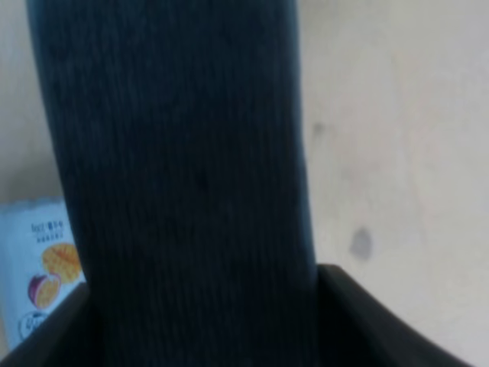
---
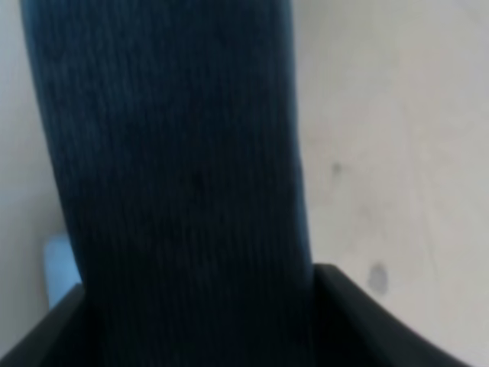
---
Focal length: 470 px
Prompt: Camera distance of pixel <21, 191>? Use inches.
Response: 12.1 inches

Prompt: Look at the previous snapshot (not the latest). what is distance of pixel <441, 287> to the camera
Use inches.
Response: 14.4 inches

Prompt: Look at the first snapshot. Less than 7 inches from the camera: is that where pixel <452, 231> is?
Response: no

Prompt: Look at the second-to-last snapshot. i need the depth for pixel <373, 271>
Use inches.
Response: 13.8 inches

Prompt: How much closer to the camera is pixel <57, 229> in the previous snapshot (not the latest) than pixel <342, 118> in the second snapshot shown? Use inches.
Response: 4.4 inches

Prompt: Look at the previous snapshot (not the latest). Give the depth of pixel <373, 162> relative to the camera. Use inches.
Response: 13.5 inches

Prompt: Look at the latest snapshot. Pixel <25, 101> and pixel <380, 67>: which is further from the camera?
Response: pixel <380, 67>

